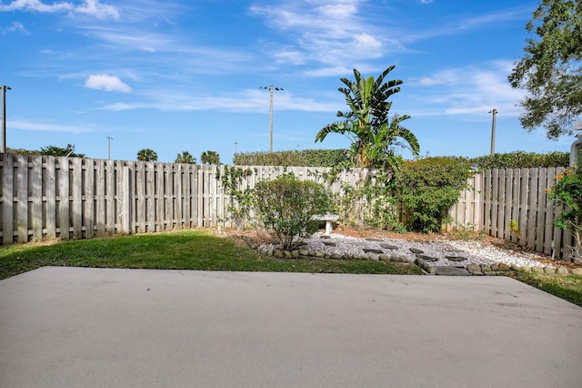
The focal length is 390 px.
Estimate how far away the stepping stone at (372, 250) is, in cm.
742.2
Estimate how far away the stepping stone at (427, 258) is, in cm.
694.3
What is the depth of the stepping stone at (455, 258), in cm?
705.1
